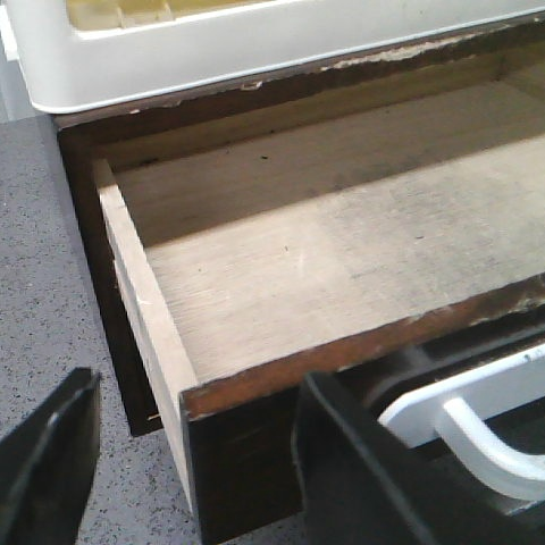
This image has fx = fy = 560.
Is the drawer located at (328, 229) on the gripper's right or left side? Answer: Right.
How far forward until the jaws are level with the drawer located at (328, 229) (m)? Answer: 0.187 m.
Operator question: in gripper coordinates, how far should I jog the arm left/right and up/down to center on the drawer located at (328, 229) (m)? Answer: Right 0.072 m, down 0.023 m.
